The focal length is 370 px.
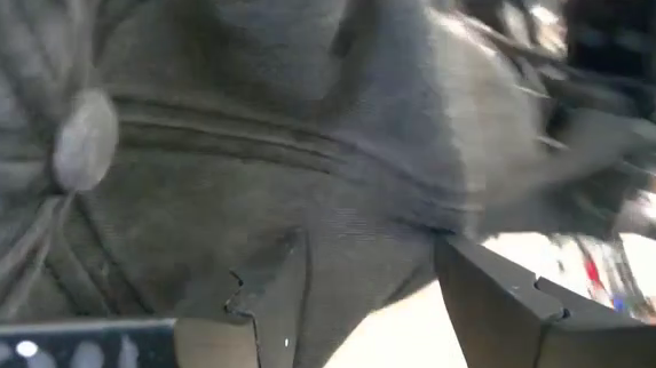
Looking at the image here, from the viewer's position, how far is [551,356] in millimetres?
59

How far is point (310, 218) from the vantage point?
11.8 centimetres

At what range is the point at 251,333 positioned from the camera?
0.054 meters

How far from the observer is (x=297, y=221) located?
0.118 m

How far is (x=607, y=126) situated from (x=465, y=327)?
0.120 meters

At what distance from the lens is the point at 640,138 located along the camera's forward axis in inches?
5.88

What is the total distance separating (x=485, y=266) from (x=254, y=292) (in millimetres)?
49

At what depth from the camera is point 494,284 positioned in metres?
0.075

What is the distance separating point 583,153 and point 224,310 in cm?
15.9

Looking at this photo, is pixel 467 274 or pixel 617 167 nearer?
pixel 467 274

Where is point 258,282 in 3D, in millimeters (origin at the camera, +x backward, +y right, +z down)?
(-70, -13, 18)

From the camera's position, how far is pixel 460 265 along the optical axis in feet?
0.290

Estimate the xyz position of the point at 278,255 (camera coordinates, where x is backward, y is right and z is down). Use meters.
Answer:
(-0.083, -0.011, 0.016)

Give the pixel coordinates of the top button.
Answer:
(85,142)

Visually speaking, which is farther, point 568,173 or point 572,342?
point 568,173

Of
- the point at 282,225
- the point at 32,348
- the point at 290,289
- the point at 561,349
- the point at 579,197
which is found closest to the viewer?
the point at 32,348

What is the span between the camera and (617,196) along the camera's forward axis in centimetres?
16.0

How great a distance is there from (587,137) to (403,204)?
3.66 inches
